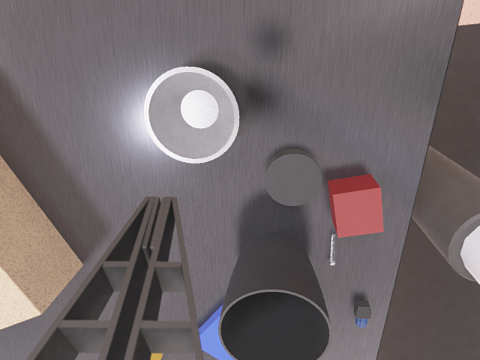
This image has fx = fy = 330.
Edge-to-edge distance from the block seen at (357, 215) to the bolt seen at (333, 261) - 0.015 m
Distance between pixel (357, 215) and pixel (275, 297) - 0.147 m
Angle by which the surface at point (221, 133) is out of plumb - 31 deg
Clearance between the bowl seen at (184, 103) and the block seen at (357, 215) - 0.106 m
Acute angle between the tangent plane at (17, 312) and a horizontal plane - 0 deg
